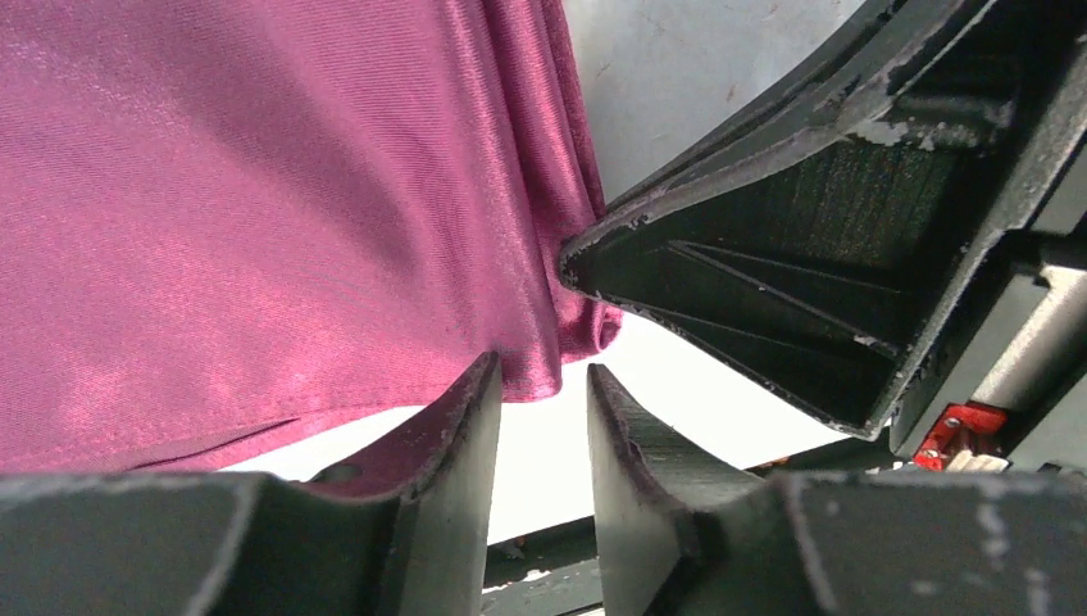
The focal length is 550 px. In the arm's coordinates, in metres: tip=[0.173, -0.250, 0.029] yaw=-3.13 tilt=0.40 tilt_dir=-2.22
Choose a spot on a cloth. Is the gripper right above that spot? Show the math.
Cloth: pixel (300, 182)
Going straight down, the gripper lands at: (530, 349)
Error right in the image ≈ -0.051 m
Error up in the image ≈ 0.053 m
Image right, in the arm's axes = (cos(yaw), sin(yaw)) = (cos(-3.13), sin(-3.13)) = (-1.000, -0.012)
Image up, in the arm's axes = (-sin(yaw), cos(yaw)) = (0.012, -1.000)
Move = error right × image right + error up × image up = -0.051 × (-1.000, -0.012) + 0.053 × (0.012, -1.000) = (0.052, -0.052) m
Target = tip + move = (0.173, -0.250) + (0.052, -0.052) = (0.225, -0.302) m
Distance to move = √(0.052² + (-0.052)²) = 0.074 m
Lined up (within 0.02 m)? 0.074 ≥ 0.02, so no
